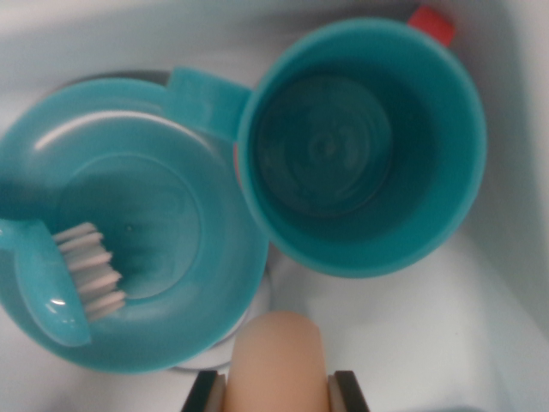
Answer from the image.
* **depth reading for the big teal bowl at <184, 292>:** 7.2 inches.
* **depth reading for the spot at <364, 287>:** 7.4 inches.
* **depth reading for the brush at <73, 269>:** 5.9 inches.
* **depth reading for the spot at <497, 333>:** 6.7 inches.
* **depth reading for the white sink at <412, 334>:** 7.5 inches.
* **depth reading for the spot at <527, 392>:** 6.2 inches.
* **d(the white sink at <412, 334>, the teal cup at <446, 172>):** 3.1 inches.
